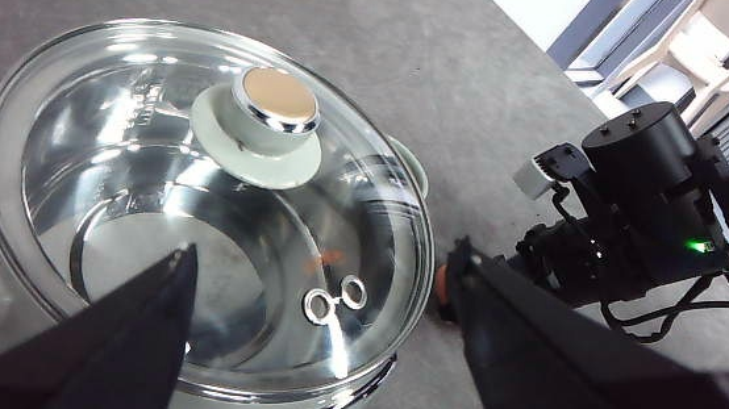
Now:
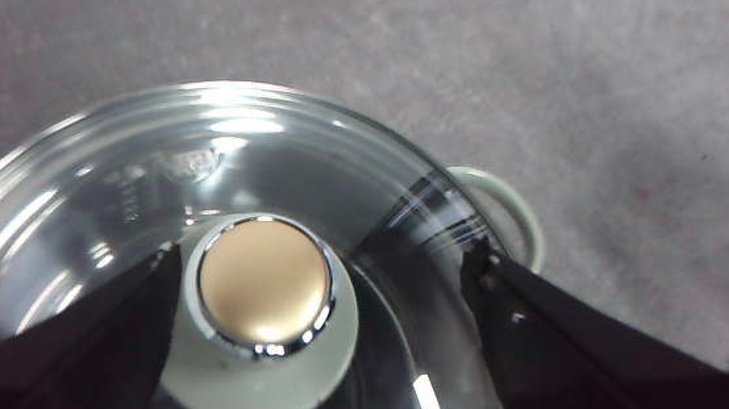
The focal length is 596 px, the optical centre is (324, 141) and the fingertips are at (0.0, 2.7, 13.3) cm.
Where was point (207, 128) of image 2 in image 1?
[223, 57]
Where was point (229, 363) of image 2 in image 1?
[244, 146]
